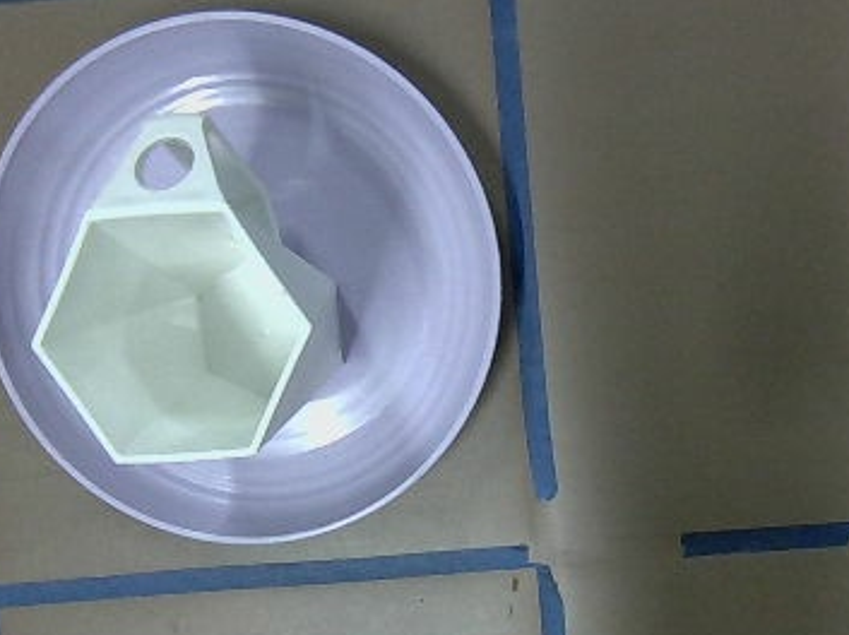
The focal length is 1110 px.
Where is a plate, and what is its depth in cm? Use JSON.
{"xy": [366, 171], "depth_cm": 44.0}
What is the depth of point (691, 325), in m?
0.452
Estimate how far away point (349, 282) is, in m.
0.447
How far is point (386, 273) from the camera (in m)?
0.446
